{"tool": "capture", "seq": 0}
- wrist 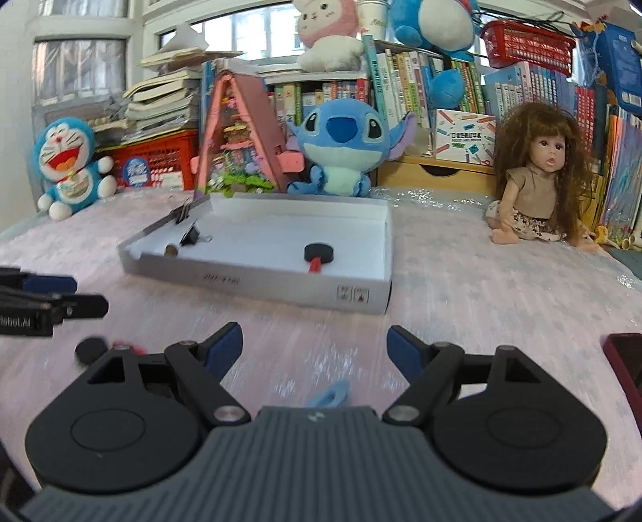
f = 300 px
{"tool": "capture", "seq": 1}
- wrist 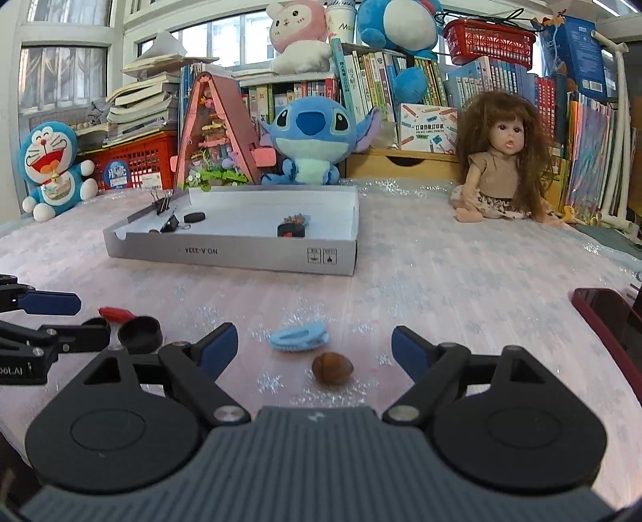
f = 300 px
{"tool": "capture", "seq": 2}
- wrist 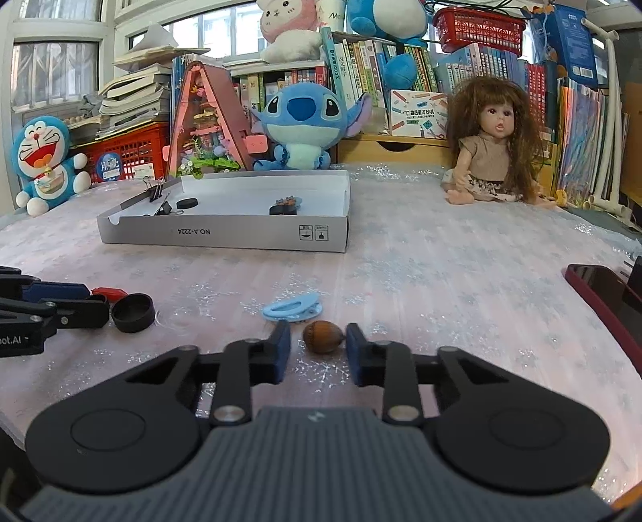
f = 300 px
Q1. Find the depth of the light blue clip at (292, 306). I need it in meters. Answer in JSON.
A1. {"estimate_m": 0.195}

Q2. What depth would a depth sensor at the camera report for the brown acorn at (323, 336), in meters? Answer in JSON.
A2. {"estimate_m": 0.164}

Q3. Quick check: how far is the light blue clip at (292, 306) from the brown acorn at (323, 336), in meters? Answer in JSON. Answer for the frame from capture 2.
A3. {"estimate_m": 0.039}

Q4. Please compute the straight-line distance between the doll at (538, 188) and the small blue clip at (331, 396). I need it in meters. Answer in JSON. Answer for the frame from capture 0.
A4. {"estimate_m": 0.449}

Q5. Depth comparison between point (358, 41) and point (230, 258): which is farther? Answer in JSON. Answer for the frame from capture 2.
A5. {"estimate": "point (358, 41)"}

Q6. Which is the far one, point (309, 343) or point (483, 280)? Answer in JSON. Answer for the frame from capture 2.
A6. {"estimate": "point (483, 280)"}

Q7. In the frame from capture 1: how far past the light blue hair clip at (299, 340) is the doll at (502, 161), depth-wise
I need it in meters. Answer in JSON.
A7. {"estimate_m": 0.239}

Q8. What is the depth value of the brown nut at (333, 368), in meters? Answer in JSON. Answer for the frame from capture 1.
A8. {"estimate_m": 0.162}

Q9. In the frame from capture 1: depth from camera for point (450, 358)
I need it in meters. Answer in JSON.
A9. {"estimate_m": 0.079}

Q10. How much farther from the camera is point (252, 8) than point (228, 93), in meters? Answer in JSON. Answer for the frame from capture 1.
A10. {"estimate_m": 0.154}

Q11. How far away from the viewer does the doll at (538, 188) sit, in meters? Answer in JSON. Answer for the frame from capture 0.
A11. {"estimate_m": 0.377}

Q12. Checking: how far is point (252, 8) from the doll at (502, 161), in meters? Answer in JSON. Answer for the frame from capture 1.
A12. {"estimate_m": 0.777}

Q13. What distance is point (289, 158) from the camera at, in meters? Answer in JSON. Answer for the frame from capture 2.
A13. {"estimate_m": 0.483}

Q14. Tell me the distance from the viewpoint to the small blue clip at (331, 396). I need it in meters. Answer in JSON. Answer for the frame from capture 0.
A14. {"estimate_m": 0.171}

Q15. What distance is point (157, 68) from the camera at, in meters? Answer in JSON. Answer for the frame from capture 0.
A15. {"estimate_m": 0.571}

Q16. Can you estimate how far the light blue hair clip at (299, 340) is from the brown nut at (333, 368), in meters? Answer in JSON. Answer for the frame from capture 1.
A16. {"estimate_m": 0.035}

